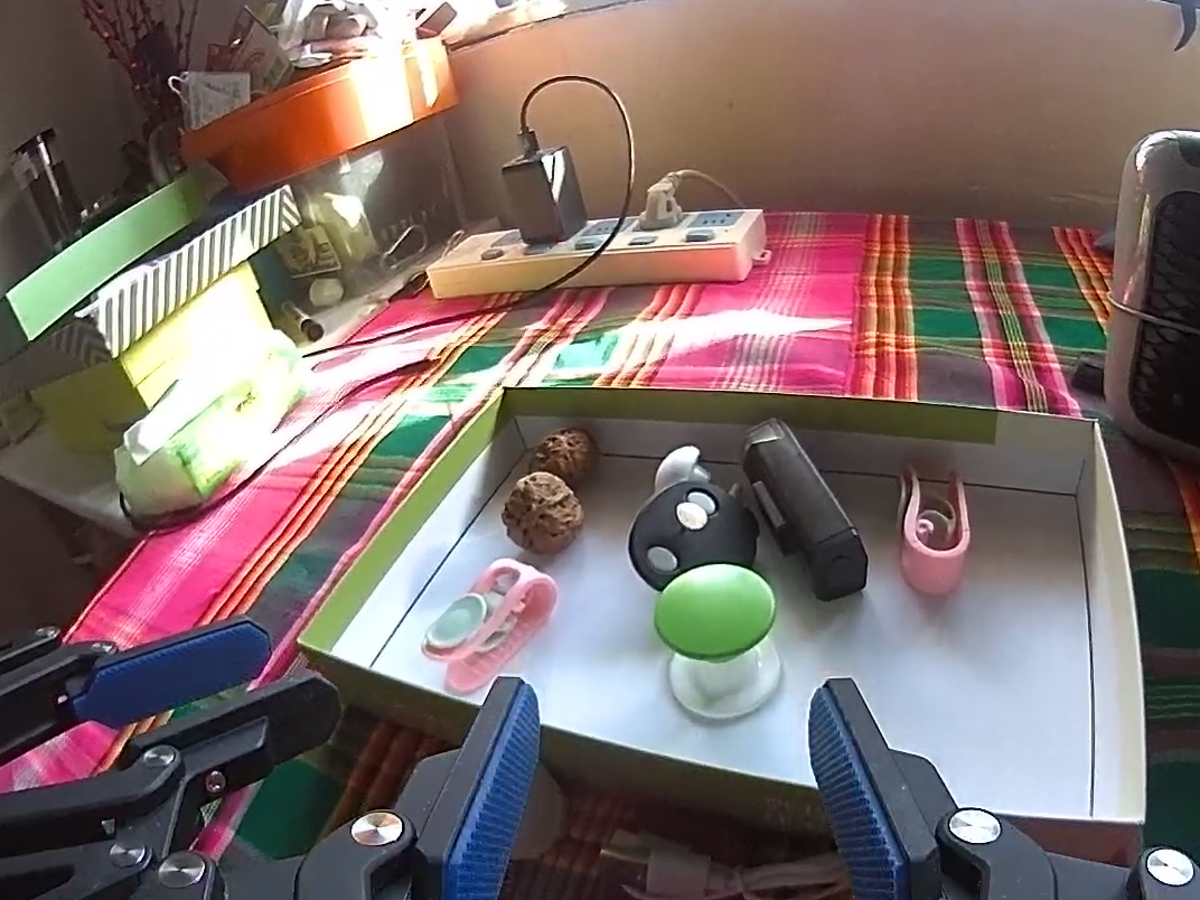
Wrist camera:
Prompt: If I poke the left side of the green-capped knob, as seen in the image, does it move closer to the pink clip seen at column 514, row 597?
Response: no

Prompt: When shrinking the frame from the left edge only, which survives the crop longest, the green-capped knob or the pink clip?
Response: the green-capped knob

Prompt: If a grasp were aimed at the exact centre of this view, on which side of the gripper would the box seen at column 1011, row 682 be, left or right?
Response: right

